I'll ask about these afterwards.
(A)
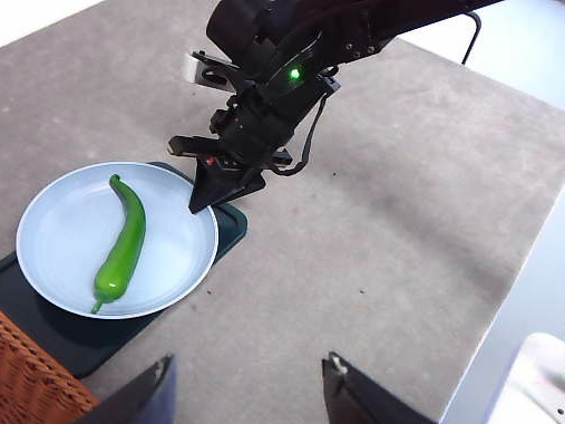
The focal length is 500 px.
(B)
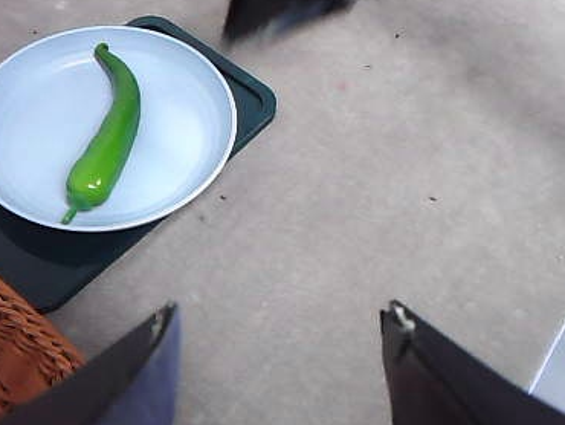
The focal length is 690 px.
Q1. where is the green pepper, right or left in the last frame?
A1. left

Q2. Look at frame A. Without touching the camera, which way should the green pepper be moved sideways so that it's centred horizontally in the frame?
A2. right

